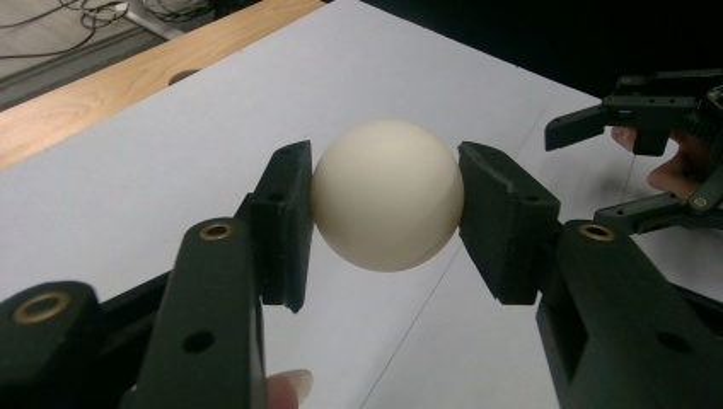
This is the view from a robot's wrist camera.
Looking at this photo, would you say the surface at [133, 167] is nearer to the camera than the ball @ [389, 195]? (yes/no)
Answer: no
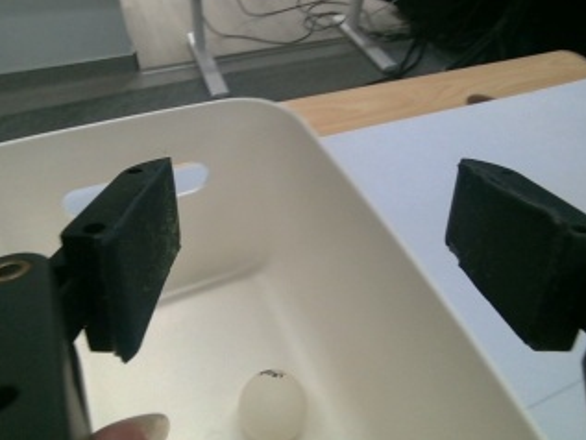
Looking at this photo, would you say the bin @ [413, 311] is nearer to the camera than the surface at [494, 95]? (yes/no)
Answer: yes
